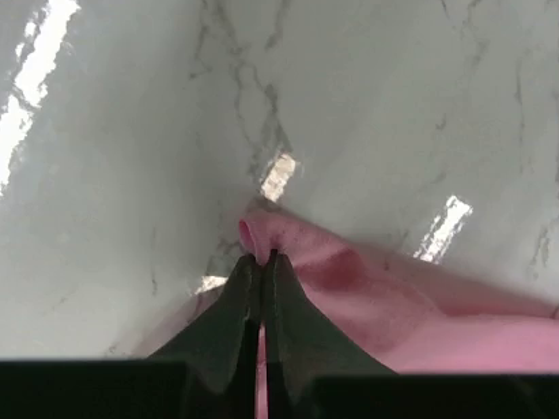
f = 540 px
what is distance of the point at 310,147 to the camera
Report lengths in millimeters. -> It's 142 mm away.
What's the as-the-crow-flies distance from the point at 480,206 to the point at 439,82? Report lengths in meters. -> Straight line: 0.042 m.
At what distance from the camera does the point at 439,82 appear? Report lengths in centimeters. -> I'd say 14.3 cm.
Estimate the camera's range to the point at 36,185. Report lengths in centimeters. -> That's 13.1 cm.
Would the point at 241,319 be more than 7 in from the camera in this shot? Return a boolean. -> false
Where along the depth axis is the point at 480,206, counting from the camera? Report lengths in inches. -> It's about 6.3 in away.
